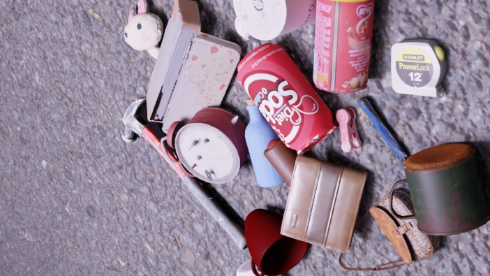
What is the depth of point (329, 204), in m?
0.85
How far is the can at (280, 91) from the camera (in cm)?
84.7
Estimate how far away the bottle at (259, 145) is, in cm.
92.9
